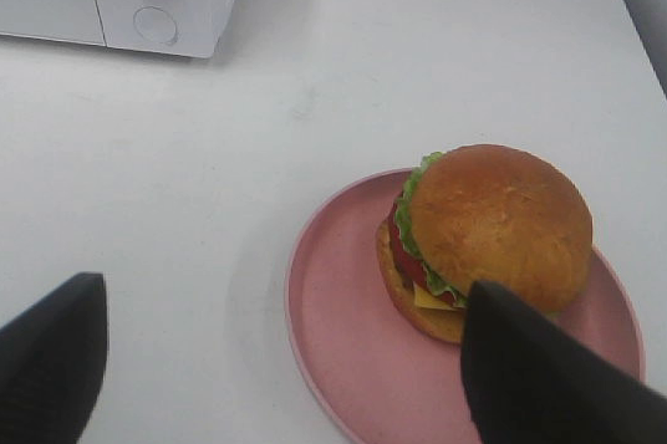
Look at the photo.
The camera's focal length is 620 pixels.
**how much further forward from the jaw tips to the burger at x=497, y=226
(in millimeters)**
176mm

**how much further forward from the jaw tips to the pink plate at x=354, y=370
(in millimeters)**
184mm

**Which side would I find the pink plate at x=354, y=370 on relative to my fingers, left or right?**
right

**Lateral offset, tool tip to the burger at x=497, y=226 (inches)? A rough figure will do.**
right 4in

